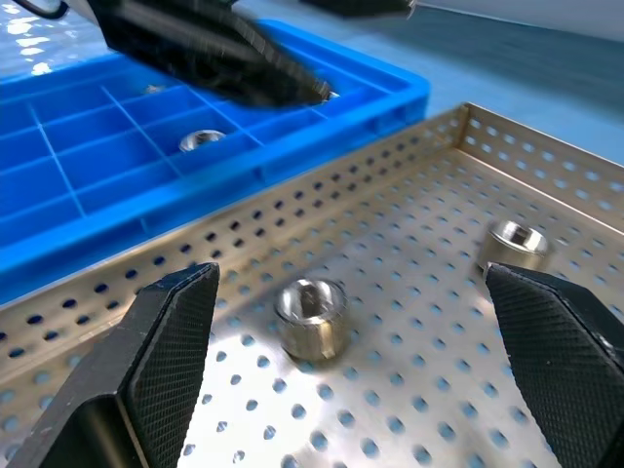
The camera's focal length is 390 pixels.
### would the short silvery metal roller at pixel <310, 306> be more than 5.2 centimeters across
no

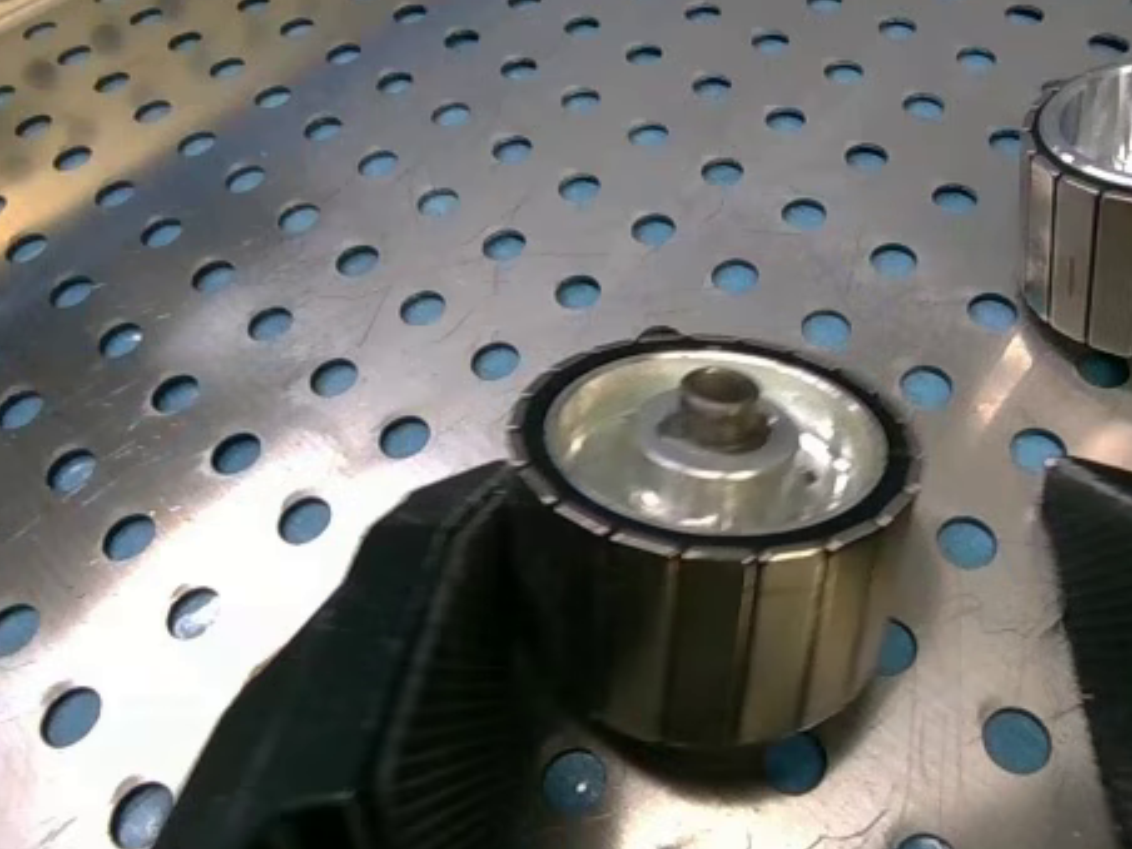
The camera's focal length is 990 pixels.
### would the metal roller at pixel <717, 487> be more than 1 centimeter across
yes

